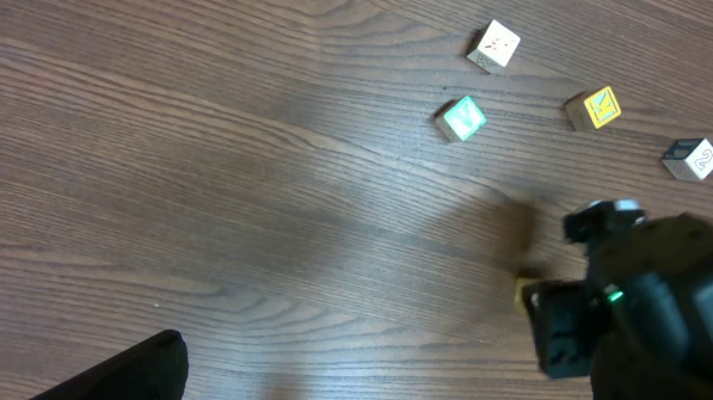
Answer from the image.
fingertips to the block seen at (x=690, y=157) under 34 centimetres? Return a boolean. False
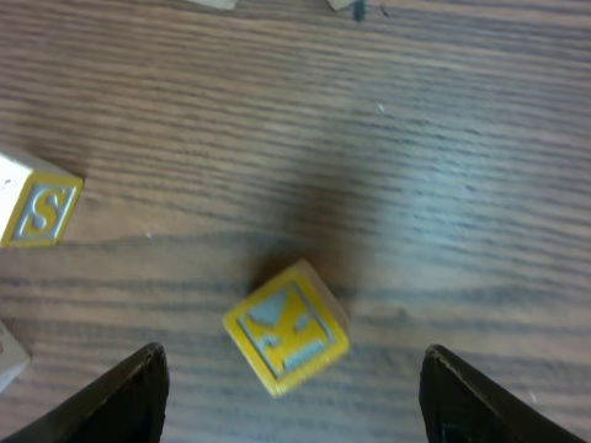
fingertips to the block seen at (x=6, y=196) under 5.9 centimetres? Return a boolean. False
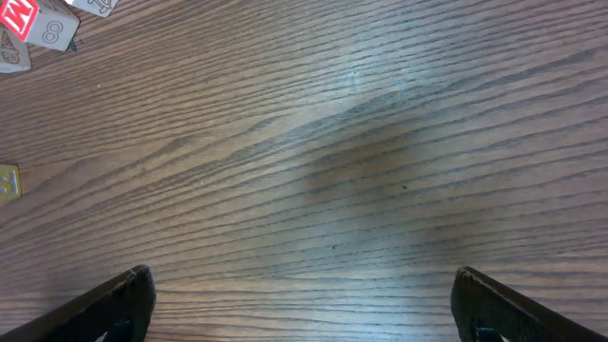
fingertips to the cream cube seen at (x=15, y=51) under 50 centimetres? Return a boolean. True
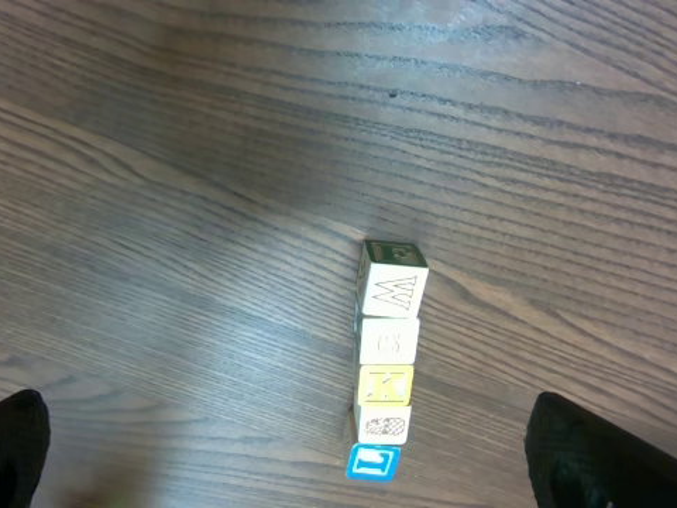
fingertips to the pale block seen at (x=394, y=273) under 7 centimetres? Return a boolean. False
